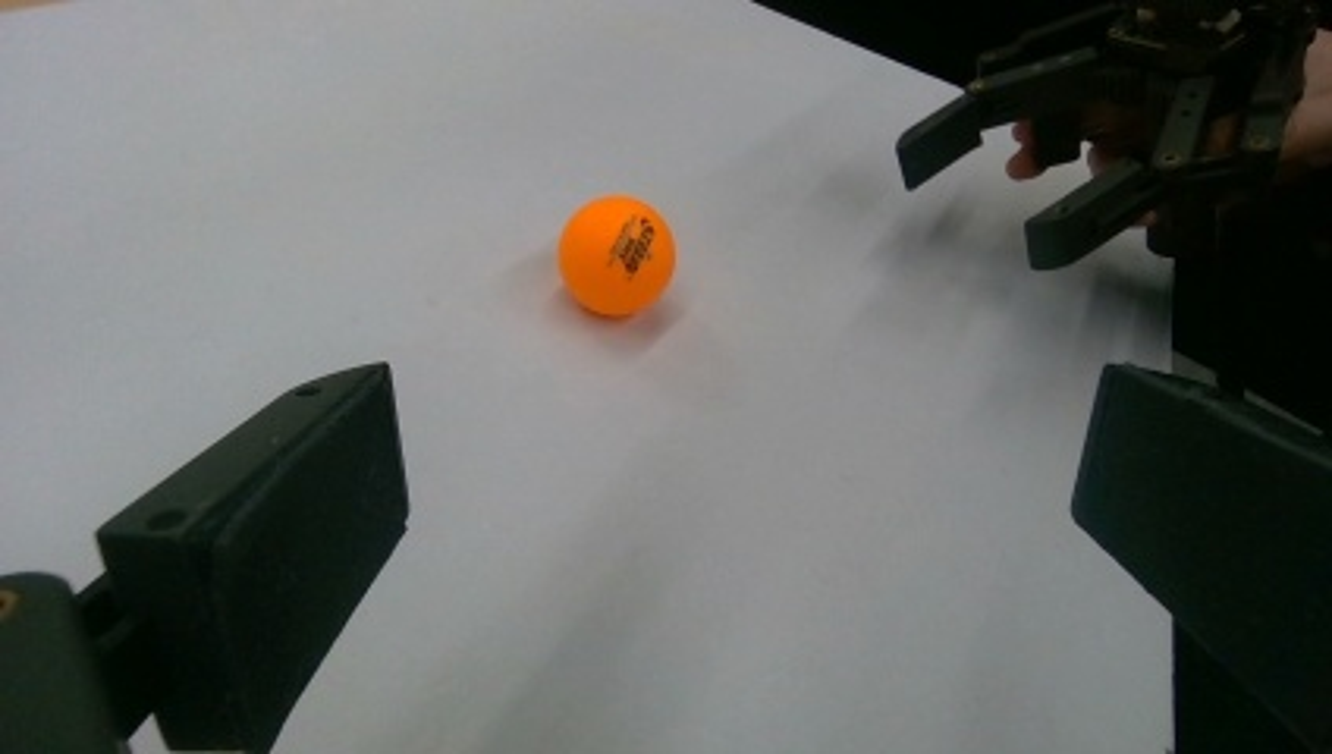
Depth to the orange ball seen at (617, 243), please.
217 mm
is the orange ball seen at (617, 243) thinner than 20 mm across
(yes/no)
No
